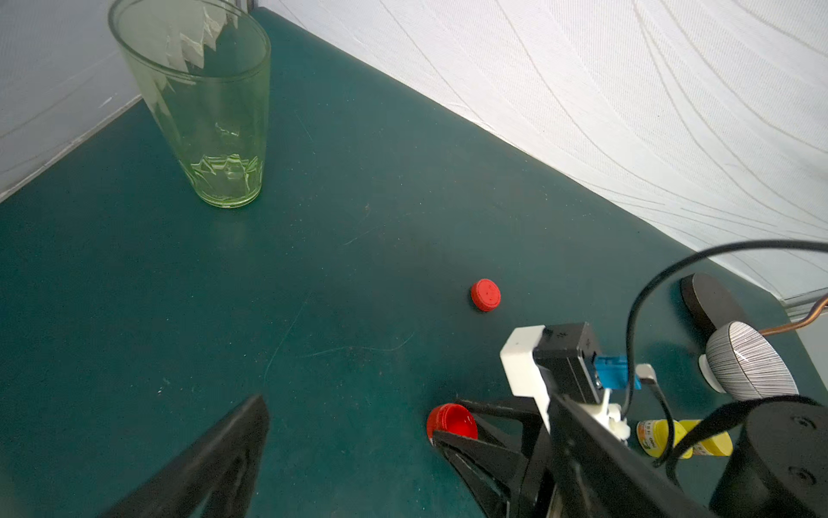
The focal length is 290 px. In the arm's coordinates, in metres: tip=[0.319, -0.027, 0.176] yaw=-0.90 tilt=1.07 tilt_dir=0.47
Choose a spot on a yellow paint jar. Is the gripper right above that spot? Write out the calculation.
Yellow paint jar: at (717, 446)
Where the gripper would land: (335, 433)
Error right in the picture ≈ 0.400 m
Error up in the picture ≈ -0.008 m
Picture right, in the arm's axes = (cos(yaw), sin(yaw)) = (cos(-0.90), sin(-0.90)) = (0.622, -0.783)
Picture up, in the arm's axes = (-sin(yaw), cos(yaw)) = (0.783, 0.622)
Move = error right * picture right + error up * picture up = 0.400 * (0.622, -0.783) + (-0.008) * (0.783, 0.622) = (0.243, -0.318) m
Goal = tip + move = (0.319, -0.027) + (0.243, -0.318) = (0.562, -0.345) m
Distance to move = sqrt(0.243^2 + (-0.318)^2) = 0.400 m
Lined up (within 0.02 m)? 0.400 >= 0.02, so no
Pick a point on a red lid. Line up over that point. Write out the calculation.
Red lid: at (484, 290)
Where the gripper would land: (335, 433)
Error right in the picture ≈ 0.146 m
Error up in the picture ≈ 0.133 m
Picture right, in the arm's axes = (cos(yaw), sin(yaw)) = (cos(-0.90), sin(-0.90)) = (0.622, -0.783)
Picture up, in the arm's axes = (-sin(yaw), cos(yaw)) = (0.783, 0.622)
Move = error right * picture right + error up * picture up = 0.146 * (0.622, -0.783) + 0.133 * (0.783, 0.622) = (0.195, -0.032) m
Goal = tip + move = (0.319, -0.027) + (0.195, -0.032) = (0.514, -0.059) m
Distance to move = sqrt(0.195^2 + (-0.032)^2) = 0.198 m
Already lined up (within 0.02 m)? 0.198 >= 0.02, so no
